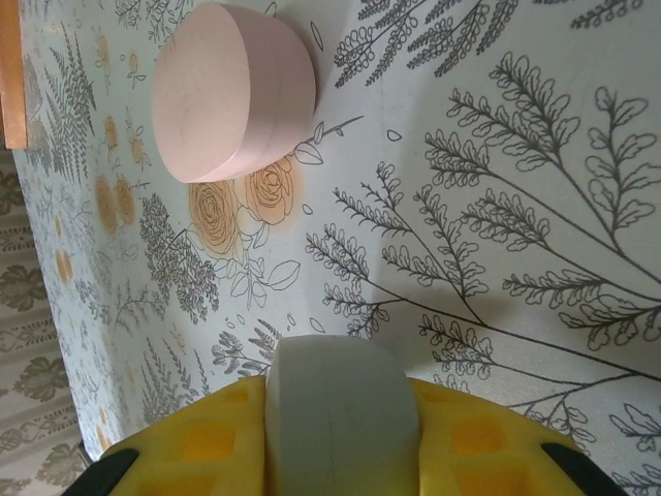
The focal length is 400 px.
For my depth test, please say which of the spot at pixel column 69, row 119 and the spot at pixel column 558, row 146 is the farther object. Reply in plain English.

As for the spot at pixel column 69, row 119 and the spot at pixel column 558, row 146, the farther away is the spot at pixel column 69, row 119.

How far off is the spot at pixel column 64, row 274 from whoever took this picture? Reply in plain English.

The photo places the spot at pixel column 64, row 274 at a depth of 42.1 centimeters.

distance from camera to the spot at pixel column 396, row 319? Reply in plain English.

In this image, the depth of the spot at pixel column 396, row 319 is roughly 10.5 centimeters.

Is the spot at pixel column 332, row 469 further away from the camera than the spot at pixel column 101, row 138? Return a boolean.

false

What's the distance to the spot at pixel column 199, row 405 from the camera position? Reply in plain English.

Seen from the camera, the spot at pixel column 199, row 405 lies at a depth of 7.9 centimeters.

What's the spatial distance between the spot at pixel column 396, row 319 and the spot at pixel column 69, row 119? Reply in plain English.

The distance from the spot at pixel column 396, row 319 to the spot at pixel column 69, row 119 is 30.1 centimeters.

